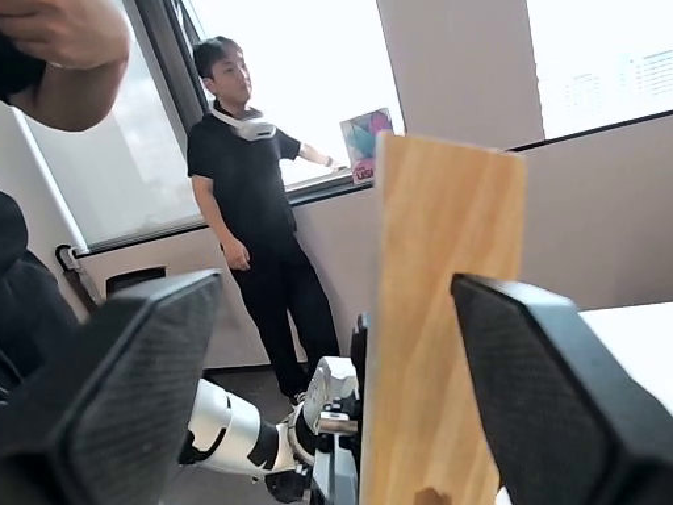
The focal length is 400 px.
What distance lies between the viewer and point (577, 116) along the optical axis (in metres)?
1.634

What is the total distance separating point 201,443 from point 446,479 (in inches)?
11.06

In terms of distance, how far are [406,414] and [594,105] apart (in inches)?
74.08

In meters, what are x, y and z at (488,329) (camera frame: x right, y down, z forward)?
(0.032, 0.016, 0.084)

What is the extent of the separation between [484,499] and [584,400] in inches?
4.25

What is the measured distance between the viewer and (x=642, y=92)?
1.556m

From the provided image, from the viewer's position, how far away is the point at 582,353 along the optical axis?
0.063 meters

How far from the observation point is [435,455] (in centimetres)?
13.1

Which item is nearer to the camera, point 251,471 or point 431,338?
point 431,338

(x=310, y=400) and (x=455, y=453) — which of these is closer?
(x=455, y=453)

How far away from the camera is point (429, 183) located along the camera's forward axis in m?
0.116

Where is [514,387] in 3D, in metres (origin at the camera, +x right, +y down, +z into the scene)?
(0.033, 0.025, 0.074)

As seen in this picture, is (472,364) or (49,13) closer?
(472,364)

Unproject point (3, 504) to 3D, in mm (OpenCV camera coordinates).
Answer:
(-41, 31, 46)

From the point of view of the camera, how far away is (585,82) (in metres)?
1.595

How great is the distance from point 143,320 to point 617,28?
1.976m

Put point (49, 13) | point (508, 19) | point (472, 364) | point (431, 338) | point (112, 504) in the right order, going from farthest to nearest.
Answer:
1. point (508, 19)
2. point (49, 13)
3. point (431, 338)
4. point (472, 364)
5. point (112, 504)

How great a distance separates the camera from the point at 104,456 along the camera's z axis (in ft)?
0.190

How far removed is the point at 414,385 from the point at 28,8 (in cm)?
38.1

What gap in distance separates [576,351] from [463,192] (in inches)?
2.51

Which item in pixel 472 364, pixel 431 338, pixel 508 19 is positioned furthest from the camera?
pixel 508 19

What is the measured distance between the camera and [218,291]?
0.102 metres

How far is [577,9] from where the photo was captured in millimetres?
1533
